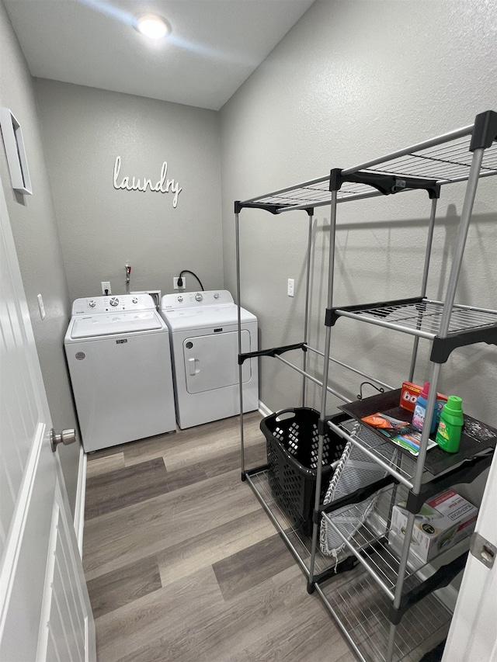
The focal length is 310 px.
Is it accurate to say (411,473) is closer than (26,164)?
Yes

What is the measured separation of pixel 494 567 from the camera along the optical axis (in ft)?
1.87

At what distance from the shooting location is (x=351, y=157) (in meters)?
1.43

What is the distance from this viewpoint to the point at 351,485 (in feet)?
4.29

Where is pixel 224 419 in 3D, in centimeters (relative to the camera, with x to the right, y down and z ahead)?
(-20, 73, 256)

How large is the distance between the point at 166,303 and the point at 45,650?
2290 millimetres

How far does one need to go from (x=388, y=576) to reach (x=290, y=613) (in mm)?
460

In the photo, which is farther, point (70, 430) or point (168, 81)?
point (168, 81)

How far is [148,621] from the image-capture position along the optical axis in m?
1.23

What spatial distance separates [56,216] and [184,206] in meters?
1.02

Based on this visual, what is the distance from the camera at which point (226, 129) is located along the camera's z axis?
261 cm

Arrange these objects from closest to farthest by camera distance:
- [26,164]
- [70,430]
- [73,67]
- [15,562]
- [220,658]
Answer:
[15,562] → [70,430] → [220,658] → [26,164] → [73,67]

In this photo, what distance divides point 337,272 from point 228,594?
1.55 m

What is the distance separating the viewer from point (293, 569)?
142cm

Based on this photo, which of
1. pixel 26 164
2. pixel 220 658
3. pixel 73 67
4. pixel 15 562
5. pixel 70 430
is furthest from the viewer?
pixel 73 67

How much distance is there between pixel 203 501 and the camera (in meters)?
1.77

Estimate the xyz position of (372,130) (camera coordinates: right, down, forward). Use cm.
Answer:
(52, -85, 131)

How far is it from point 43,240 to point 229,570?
1.93 meters

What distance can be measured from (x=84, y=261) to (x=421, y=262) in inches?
96.4

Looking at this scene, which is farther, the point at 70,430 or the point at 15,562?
the point at 70,430

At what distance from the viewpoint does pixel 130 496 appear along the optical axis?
1827 mm

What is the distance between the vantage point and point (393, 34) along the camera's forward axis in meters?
1.18

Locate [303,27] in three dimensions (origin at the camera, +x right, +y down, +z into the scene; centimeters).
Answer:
(28, -157, 160)
